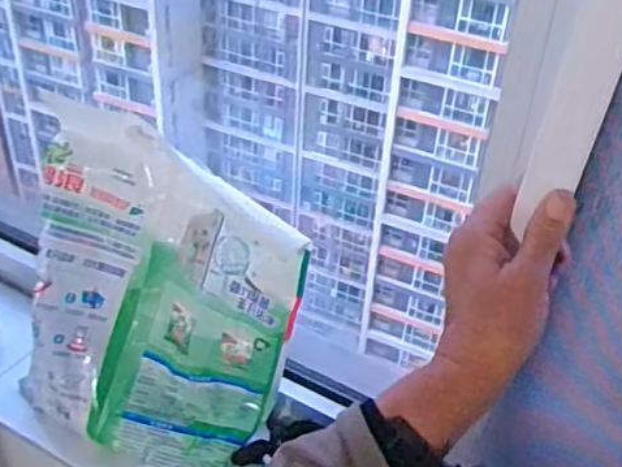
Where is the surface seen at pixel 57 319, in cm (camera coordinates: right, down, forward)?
(-24.6, 8.4, 73.3)

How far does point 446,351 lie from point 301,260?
0.244 meters

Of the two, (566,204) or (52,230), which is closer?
(566,204)

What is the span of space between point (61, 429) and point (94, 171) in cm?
27.7

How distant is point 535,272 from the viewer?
423 millimetres

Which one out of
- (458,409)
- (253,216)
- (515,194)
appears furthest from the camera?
(253,216)

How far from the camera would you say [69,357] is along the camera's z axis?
74.1 cm

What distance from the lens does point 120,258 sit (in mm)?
766

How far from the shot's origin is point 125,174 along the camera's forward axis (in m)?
0.716

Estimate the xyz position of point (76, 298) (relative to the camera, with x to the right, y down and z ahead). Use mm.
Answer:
(-231, 65, 742)

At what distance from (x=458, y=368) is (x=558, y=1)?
0.764ft

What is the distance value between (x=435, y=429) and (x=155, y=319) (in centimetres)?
40.9

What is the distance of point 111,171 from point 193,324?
167mm

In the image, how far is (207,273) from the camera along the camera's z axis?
711mm

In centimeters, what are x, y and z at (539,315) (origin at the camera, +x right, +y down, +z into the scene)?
(13.1, 4.7, 41.8)

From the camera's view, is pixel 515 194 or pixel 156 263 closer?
pixel 515 194

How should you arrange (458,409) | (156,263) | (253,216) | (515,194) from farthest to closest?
(156,263) > (253,216) > (515,194) > (458,409)

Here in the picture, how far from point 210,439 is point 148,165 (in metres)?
0.282

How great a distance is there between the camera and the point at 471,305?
418 mm

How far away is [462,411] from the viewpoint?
1.355ft

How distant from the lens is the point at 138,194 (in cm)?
73.0

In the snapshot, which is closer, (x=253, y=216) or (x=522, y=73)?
(x=522, y=73)

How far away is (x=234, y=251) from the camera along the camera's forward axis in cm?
69.7
